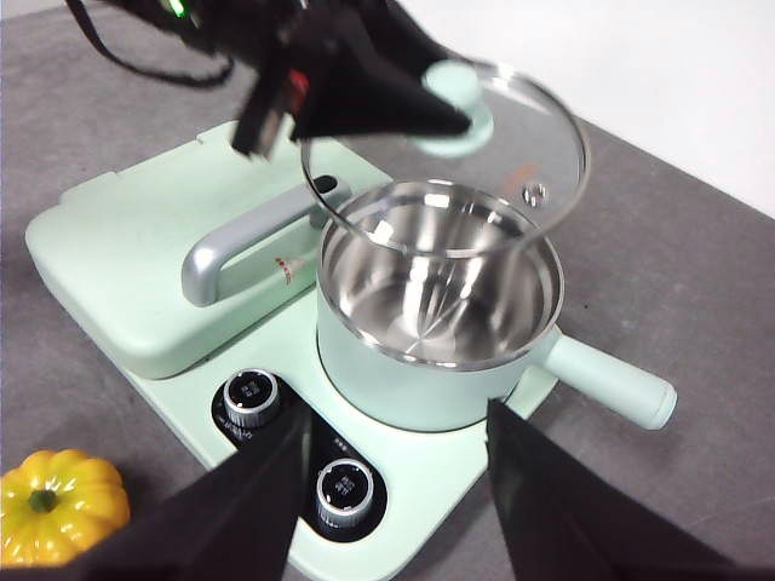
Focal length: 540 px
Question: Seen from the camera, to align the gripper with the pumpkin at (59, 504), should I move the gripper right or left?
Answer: left

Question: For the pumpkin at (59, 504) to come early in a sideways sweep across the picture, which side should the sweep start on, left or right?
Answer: left

